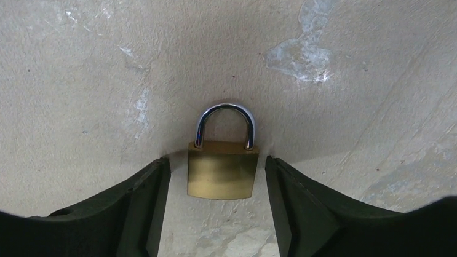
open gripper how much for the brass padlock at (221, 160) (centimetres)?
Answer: 3.7 cm
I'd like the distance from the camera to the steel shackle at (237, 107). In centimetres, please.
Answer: 13.5 cm
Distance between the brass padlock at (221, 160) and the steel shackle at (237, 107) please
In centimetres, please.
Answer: 2.9 cm
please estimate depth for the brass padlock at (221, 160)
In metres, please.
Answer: 0.139 m
